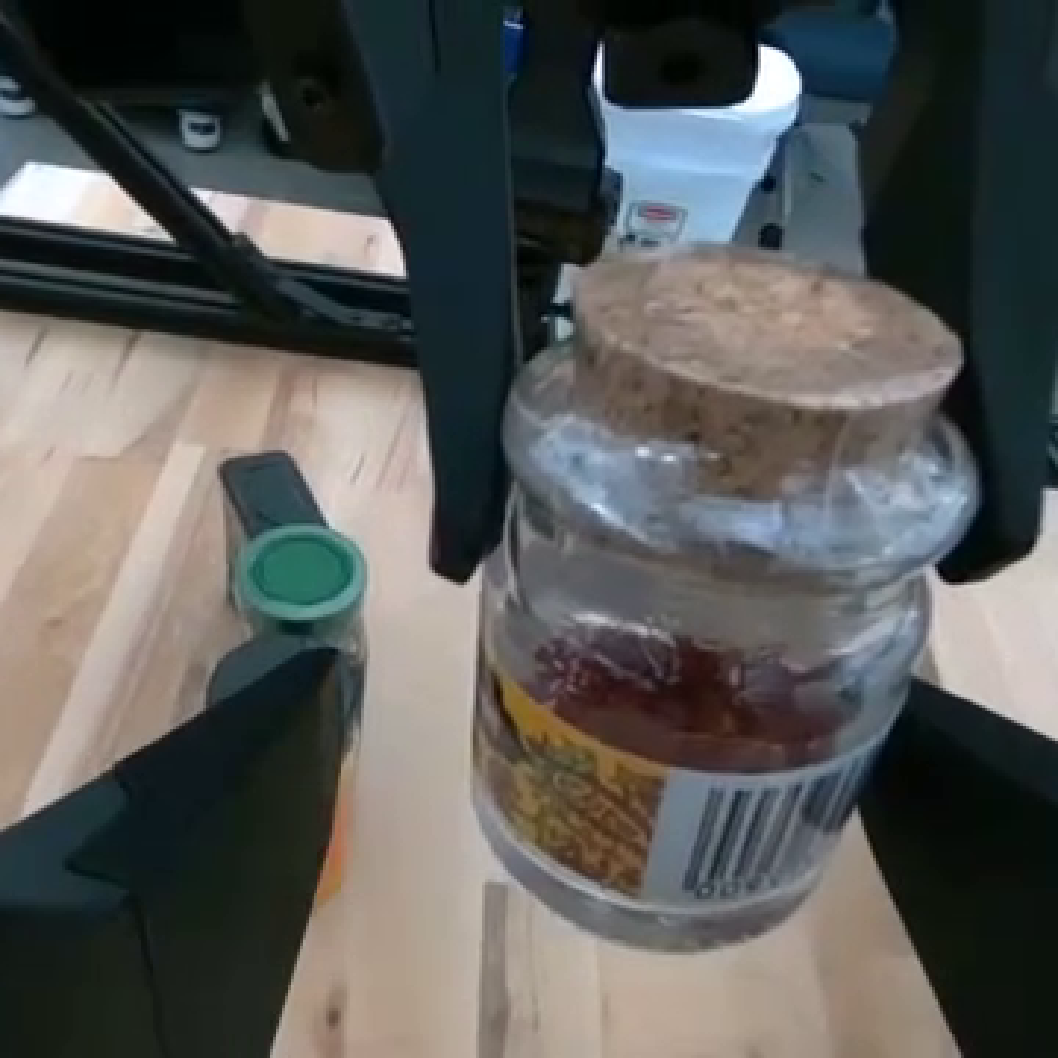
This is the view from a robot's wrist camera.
> Give me the width of the jar at <745, 498>, please. (Unit: meters)
About 0.036 m across.
> What's the biggest dimension of the jar at <745, 498>? (Unit: meters)
I make the jar at <745, 498> about 0.065 m.
> How far does the jar at <745, 498> sit from the cork lid at <762, 357>? (Unit: meters)
Roughly 0.011 m.
